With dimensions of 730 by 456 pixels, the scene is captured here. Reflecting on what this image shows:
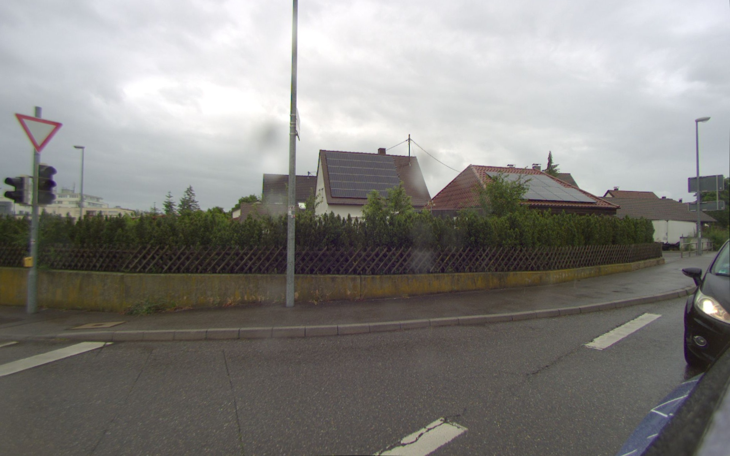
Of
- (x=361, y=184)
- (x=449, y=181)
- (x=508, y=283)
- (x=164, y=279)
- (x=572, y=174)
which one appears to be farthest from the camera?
(x=572, y=174)

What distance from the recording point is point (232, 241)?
8.08 metres

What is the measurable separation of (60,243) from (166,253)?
9.69ft

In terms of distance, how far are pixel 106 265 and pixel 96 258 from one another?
2.30 ft

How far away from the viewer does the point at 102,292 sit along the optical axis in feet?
26.4

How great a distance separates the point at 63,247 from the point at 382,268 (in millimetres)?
7447

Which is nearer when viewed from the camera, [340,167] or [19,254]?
[19,254]

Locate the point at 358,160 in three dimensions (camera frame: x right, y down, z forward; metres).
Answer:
(-0.12, -5.47, 33.75)

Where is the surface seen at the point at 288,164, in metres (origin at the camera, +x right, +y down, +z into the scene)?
(-1.44, -1.15, 7.61)

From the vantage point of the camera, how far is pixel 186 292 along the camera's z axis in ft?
25.9

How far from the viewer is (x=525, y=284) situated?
9158mm

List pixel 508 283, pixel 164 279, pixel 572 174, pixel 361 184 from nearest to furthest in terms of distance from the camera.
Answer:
pixel 164 279
pixel 508 283
pixel 361 184
pixel 572 174

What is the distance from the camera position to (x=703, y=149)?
73.9 ft

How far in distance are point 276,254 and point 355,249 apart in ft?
5.57

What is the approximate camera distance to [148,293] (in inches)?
309

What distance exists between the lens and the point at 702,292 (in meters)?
4.14

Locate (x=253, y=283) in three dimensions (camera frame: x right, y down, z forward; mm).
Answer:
(-2214, 1202, 7865)

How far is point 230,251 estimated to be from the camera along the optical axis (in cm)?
798

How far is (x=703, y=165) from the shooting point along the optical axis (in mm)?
22417

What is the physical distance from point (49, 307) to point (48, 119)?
400cm

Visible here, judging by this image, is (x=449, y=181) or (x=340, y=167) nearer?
(x=449, y=181)

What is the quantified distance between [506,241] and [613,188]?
224 feet

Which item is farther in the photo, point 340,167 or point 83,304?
point 340,167
